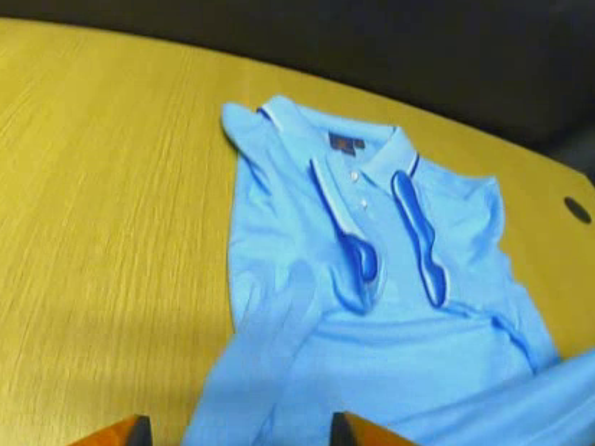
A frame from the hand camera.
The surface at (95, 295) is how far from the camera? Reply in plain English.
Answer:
The depth of the surface at (95, 295) is 22.0 centimeters.
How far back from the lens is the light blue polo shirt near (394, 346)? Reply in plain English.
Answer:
Measured from the camera, the light blue polo shirt near (394, 346) is 26.1 centimeters away.
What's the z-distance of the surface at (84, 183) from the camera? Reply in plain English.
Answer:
The distance between the camera and the surface at (84, 183) comes out to 27.4 centimeters.
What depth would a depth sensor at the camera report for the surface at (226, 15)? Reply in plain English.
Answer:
From where the picture was taken, the surface at (226, 15) is about 45.7 centimeters away.
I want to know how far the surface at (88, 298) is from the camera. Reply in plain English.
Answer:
The surface at (88, 298) lies at roughly 21.7 centimeters from the camera.
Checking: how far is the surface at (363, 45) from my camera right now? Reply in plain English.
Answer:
From the viewpoint of this photo, the surface at (363, 45) is 49.8 centimeters away.
